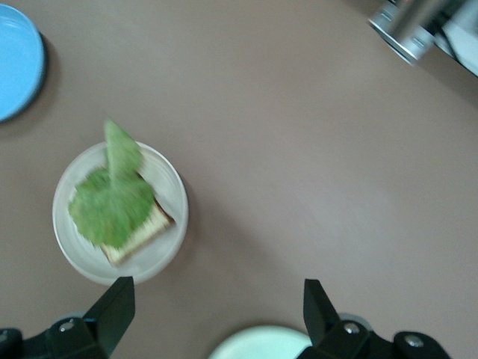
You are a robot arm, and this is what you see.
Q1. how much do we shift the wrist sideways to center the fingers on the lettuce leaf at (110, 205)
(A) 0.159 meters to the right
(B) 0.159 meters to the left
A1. B

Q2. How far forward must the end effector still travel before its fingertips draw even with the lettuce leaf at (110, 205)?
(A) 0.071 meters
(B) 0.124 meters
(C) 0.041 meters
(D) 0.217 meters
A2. D

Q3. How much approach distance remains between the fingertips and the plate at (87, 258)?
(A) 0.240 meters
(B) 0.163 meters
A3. A

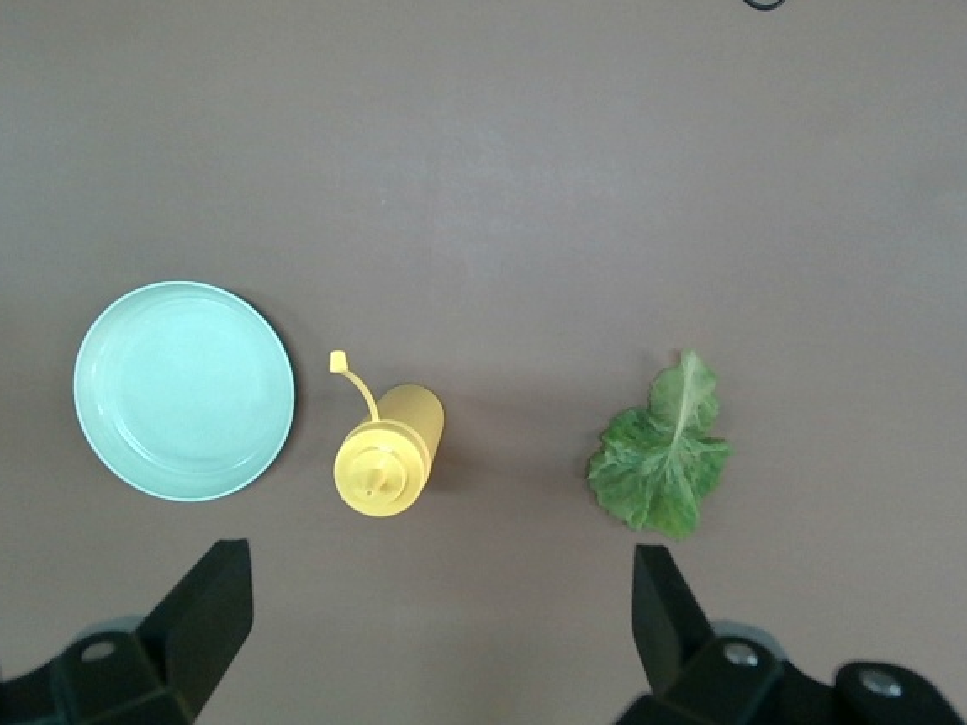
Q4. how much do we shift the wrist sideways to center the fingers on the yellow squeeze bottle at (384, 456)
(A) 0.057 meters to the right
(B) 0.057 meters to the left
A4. B

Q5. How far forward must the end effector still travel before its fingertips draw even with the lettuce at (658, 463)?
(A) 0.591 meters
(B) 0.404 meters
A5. B

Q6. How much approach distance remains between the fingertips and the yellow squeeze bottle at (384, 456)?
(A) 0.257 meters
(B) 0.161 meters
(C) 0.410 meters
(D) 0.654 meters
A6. A

